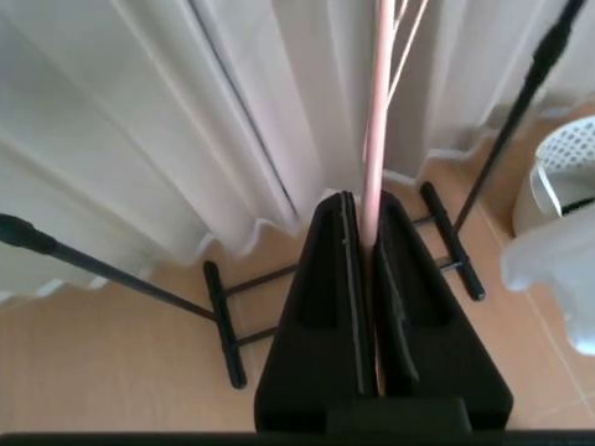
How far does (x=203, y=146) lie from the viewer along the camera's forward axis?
3.042 feet

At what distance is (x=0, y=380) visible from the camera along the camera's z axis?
135.0cm

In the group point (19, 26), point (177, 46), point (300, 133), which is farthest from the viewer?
point (300, 133)

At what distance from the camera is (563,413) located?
1.024 meters

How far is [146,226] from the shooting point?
109.5cm

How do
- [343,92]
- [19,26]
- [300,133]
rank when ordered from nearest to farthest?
[19,26]
[343,92]
[300,133]

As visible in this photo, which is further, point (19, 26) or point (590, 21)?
point (590, 21)

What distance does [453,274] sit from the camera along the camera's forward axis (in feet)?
3.969

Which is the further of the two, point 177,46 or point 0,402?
point 0,402

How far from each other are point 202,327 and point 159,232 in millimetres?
349

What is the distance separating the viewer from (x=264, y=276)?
1310mm

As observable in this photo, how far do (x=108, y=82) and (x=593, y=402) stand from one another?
1347 millimetres

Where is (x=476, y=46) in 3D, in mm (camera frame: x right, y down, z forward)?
(419, -415, 917)

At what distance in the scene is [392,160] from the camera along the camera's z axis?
50.31 inches

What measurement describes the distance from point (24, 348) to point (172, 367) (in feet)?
1.733

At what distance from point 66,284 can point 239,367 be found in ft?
2.324

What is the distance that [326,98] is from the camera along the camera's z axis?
874 millimetres

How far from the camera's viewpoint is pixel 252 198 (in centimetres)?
119.3

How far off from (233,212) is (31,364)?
844 mm

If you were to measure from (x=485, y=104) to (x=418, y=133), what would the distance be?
20.6 centimetres

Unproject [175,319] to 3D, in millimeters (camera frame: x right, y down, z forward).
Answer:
(-389, 308, 1326)

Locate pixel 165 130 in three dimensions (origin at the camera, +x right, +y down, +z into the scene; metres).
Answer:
(-0.255, -0.179, 0.806)

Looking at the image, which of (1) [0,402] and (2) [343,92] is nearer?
(2) [343,92]
